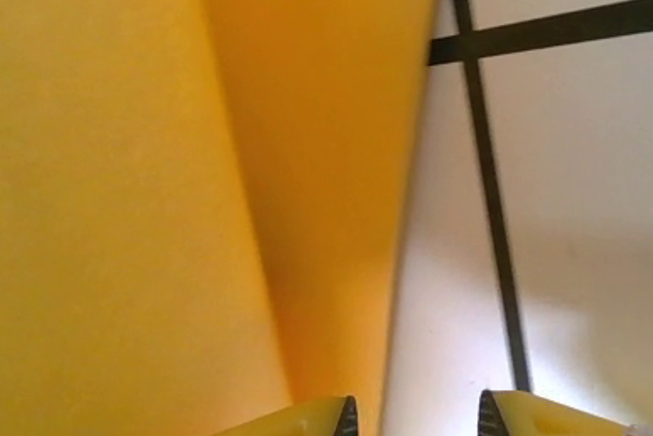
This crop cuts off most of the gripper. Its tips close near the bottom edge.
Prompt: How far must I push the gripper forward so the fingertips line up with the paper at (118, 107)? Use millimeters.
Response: 17 mm

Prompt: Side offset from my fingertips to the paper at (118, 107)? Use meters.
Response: left: 0.04 m

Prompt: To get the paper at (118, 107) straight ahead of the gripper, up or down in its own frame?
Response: up

